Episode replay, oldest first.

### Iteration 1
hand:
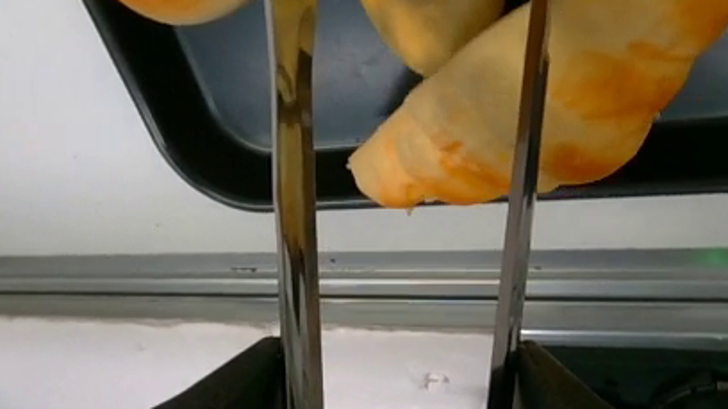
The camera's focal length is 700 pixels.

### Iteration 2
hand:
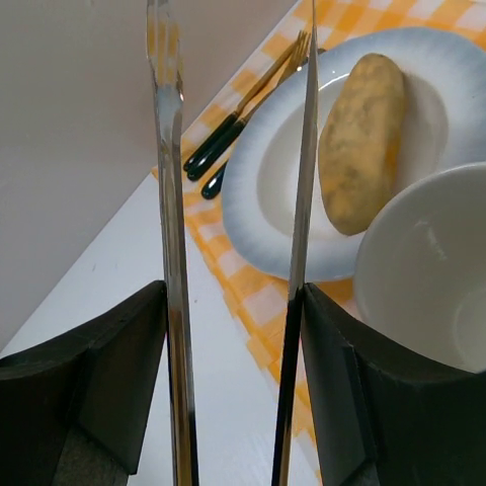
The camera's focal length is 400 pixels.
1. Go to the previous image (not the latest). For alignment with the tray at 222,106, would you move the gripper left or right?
left
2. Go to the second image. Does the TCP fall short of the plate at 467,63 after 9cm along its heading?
yes
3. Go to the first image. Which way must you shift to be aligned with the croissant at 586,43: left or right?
right
